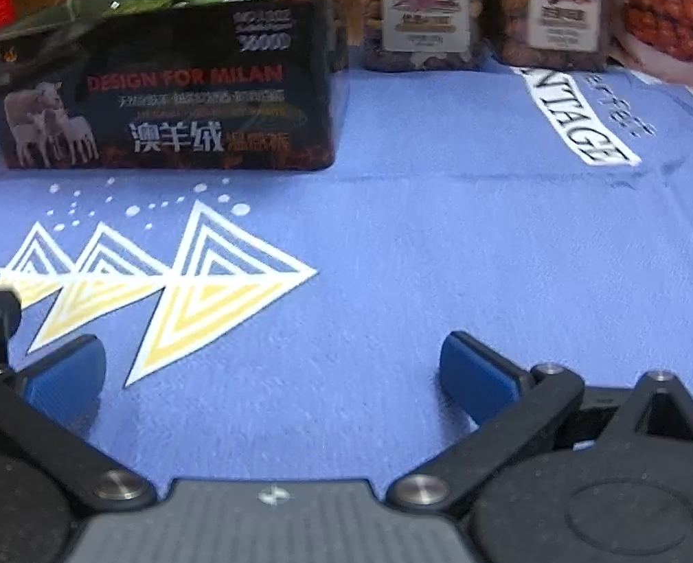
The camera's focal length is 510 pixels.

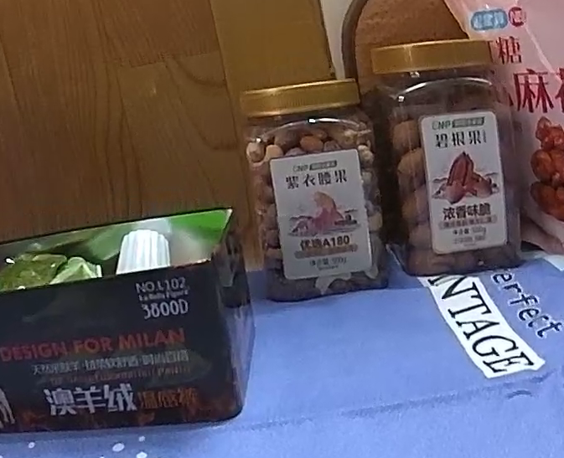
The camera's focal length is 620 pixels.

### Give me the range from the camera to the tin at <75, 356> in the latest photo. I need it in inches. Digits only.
11.7

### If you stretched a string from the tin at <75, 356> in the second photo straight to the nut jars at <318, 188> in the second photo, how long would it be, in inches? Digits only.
8.3

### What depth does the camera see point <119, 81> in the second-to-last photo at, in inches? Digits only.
8.5

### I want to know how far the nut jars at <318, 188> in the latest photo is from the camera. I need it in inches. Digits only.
17.2

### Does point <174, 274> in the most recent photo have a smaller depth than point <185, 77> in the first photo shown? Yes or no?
no

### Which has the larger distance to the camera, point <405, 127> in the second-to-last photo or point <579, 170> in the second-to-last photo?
point <405, 127> in the second-to-last photo

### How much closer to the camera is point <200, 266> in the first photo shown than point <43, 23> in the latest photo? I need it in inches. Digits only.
11.2

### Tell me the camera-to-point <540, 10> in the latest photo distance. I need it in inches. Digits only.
16.4

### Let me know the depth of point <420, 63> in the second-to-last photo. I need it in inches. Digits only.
13.8

